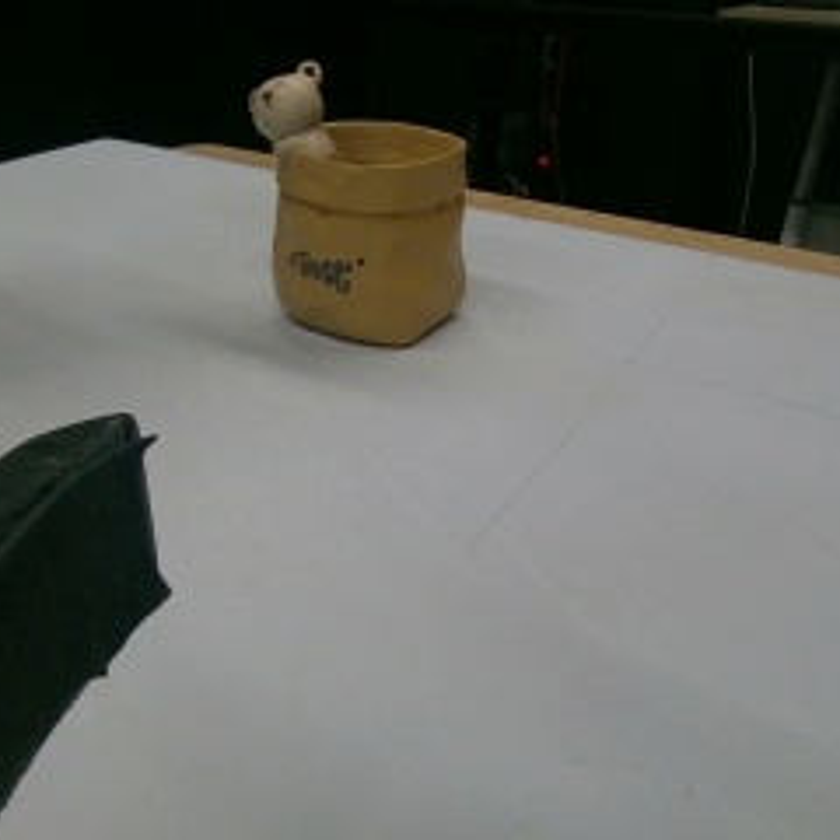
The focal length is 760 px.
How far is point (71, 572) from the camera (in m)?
0.072
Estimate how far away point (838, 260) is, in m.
0.480
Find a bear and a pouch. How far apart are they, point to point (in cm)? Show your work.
Bear: pixel (292, 110), depth ≈ 28.8 cm
Pouch: pixel (369, 229), depth ≈ 29.3 cm
Offset in the image plane ≈ 5.3 cm
Depth offset = 29.3 − 28.8 = 0.5 cm
Straight-line distance = √(offset in the image plane² + depth offset²) = √(5.3² + 0.5²) = 5.3 cm
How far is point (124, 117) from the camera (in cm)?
140.4
